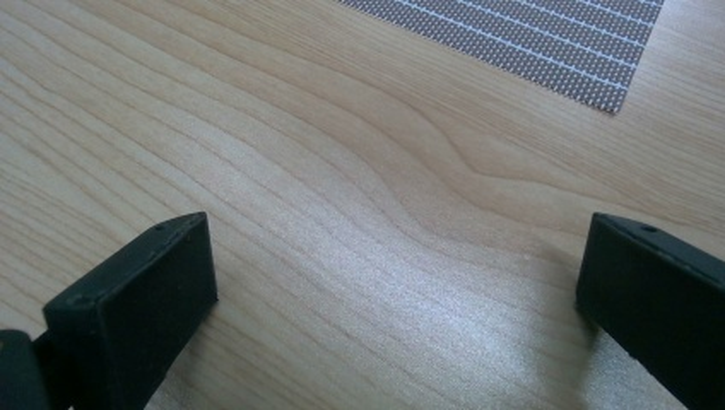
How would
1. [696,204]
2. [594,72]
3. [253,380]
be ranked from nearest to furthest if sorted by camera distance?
1. [253,380]
2. [696,204]
3. [594,72]

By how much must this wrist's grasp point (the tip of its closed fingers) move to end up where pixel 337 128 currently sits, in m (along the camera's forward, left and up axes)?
(0.007, 0.016, 0.031)

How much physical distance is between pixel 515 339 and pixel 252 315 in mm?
65

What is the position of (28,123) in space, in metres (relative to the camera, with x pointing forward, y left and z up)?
(0.121, 0.109, 0.026)

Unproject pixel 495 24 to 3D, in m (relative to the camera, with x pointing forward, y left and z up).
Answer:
(0.140, -0.051, 0.068)

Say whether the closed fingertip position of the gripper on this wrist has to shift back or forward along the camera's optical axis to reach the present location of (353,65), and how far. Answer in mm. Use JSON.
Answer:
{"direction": "forward", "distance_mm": 19}

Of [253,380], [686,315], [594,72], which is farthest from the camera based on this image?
[594,72]

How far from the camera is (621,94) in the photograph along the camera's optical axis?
125mm

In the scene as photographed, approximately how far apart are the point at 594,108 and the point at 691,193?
3.8 cm

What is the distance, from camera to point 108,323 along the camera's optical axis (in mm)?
53

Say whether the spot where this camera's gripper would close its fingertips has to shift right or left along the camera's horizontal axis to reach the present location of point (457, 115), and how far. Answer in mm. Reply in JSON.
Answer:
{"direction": "right", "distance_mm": 22}

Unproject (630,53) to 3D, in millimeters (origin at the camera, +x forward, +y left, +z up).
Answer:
(133, -97, 55)

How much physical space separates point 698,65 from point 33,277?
0.220 m

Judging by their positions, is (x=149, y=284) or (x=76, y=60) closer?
(x=149, y=284)

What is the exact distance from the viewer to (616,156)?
11.4 centimetres

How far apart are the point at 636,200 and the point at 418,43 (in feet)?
0.289

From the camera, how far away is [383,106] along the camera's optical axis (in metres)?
0.123

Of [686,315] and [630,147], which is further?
[630,147]

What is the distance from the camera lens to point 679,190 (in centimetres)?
10.9

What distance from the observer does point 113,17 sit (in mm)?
144

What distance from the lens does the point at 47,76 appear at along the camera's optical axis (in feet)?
0.427

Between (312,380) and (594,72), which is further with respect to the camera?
(594,72)

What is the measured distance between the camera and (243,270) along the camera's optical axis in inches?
3.87

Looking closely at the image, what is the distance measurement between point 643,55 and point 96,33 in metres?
0.203

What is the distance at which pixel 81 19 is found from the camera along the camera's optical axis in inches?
5.65

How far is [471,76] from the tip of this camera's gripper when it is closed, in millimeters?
61
